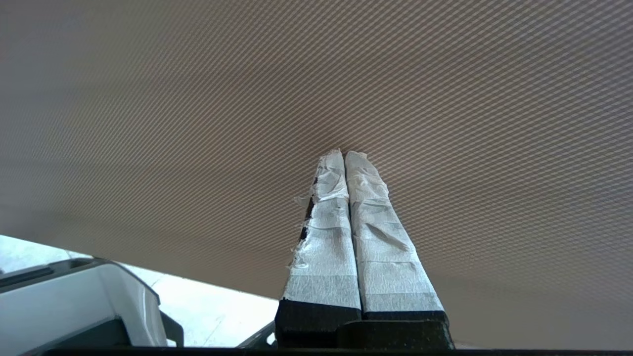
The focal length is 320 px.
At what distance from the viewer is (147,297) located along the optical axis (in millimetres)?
594

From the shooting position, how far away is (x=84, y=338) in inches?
19.48

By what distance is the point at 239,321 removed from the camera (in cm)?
112.7

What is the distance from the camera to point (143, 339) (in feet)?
1.89

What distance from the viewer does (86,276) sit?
1.642ft

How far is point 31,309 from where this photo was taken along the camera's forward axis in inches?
17.09

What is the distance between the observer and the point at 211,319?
1.09 m

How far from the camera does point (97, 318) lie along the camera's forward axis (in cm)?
51.1

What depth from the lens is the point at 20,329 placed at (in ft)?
1.39
